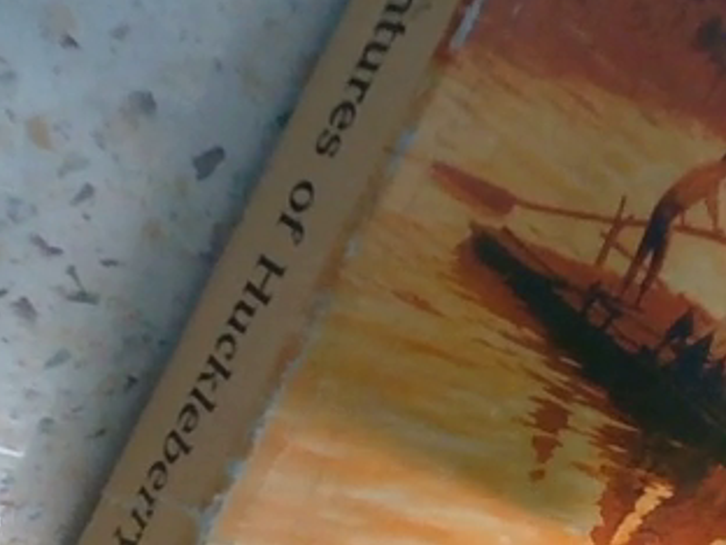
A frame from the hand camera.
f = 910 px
Prompt: Find the real distance, not the image one, between the surface at (662, 515) and the book at (508, 471). Report lengths in m.
Response: 0.028 metres

Prompt: Can you tell how far the book at (508, 471) is from the camera (m)?
Response: 0.095 metres

Prompt: the surface at (662, 515) or the surface at (196, 94) nearer to camera
Response: the surface at (196, 94)

Prompt: How far does the camera sit from the surface at (520, 385) (m)?
Response: 0.091 metres

Prompt: How far from the camera would you say the surface at (573, 157) is (m)?
Response: 0.084 metres

Prompt: The surface at (520, 299) is how far from the camera (m)?
Response: 0.087 metres

Prompt: Give the depth of the surface at (31, 466) relative to the camera. Report lengths in m.
Response: 0.088 metres

Prompt: Distance between the surface at (573, 157) and the surface at (520, 299) please
Report lengths in m.
Response: 0.014 metres

